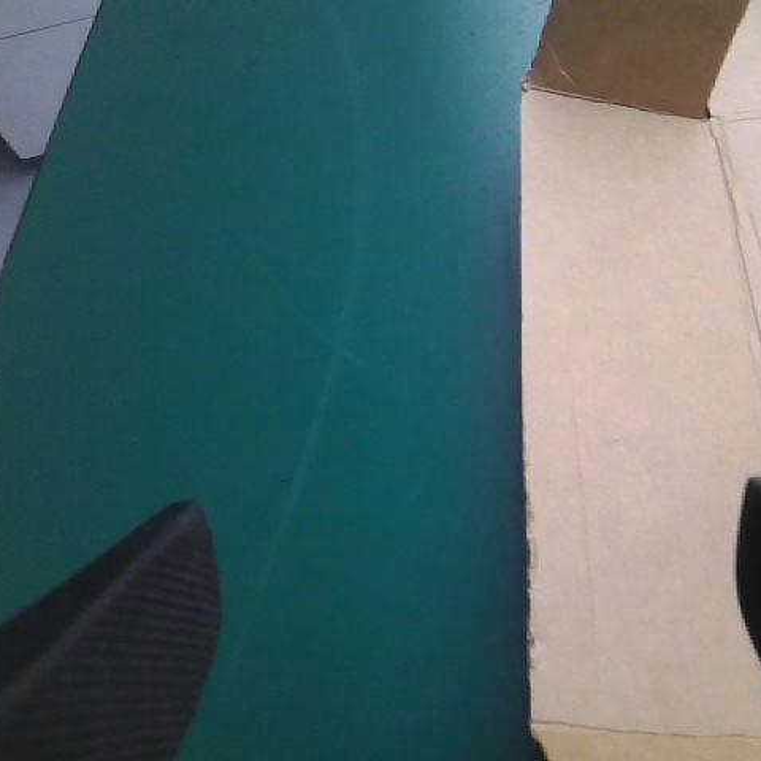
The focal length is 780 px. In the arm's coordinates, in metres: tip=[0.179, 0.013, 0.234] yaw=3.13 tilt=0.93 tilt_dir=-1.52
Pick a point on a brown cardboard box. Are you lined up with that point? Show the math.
Brown cardboard box: pixel (750, 273)
Where the gripper would land if it went straight down: (521, 712)
Error right in the picture ≈ 0.112 m
Error up in the picture ≈ 0.170 m
Picture right, in the arm's axes = (cos(yaw), sin(yaw)) = (cos(3.13), sin(3.13)) = (-1.000, 0.012)
Picture up, in the arm's axes = (-sin(yaw), cos(yaw)) = (-0.012, -1.000)
Move = error right · picture right + error up · picture up = 0.112 · (-1.000, 0.012) + 0.170 · (-0.012, -1.000) = (-0.114, -0.169) m
Target = tip + move = (0.179, 0.013) + (-0.114, -0.169) = (0.065, -0.156) m
Distance to move = √((-0.114)² + (-0.169)²) = 0.204 m
Lined up (within 0.02 m)? 0.204 ≥ 0.02, so no
